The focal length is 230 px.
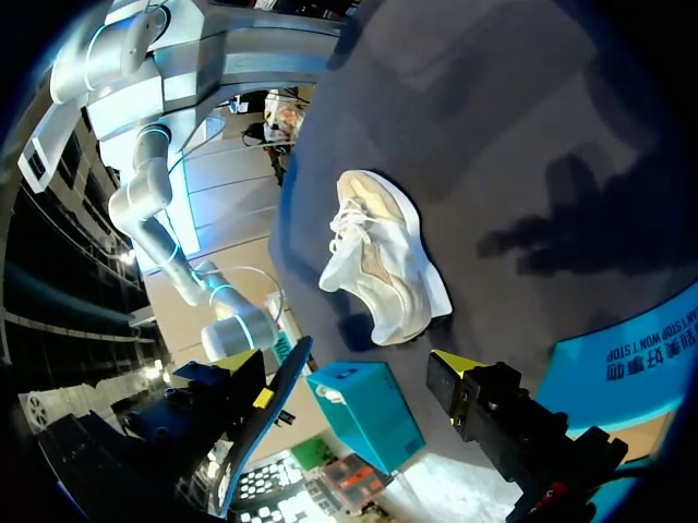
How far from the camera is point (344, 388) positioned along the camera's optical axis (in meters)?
0.47

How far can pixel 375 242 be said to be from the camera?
0.993 feet

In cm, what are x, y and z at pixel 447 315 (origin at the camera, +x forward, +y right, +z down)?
(32.8, 15.6, 7.5)

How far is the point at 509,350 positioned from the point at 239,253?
7.773ft

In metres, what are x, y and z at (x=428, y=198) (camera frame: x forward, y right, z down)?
(0.305, 0.116, -0.097)

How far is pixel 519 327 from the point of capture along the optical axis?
0.757 ft

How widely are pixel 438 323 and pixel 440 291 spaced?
0.06 metres

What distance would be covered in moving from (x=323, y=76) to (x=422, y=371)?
2.220 feet

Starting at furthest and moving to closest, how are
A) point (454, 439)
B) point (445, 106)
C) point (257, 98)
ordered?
point (257, 98), point (454, 439), point (445, 106)

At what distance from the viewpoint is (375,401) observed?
483mm

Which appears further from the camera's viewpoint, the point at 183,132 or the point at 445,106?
the point at 183,132

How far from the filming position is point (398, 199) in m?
0.32

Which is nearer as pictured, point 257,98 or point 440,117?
point 440,117

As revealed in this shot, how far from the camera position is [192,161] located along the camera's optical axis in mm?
2137

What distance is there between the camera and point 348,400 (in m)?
0.46

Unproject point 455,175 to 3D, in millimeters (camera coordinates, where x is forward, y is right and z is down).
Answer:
(256, 139, -117)

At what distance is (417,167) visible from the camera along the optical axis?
0.30 metres

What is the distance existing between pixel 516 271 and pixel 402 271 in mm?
149

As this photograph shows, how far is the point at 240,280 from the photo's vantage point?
7.008ft

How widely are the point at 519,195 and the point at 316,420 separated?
2881 mm

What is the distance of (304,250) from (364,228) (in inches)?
18.24

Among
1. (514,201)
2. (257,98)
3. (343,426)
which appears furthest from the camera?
(257,98)

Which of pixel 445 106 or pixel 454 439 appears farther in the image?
pixel 454 439
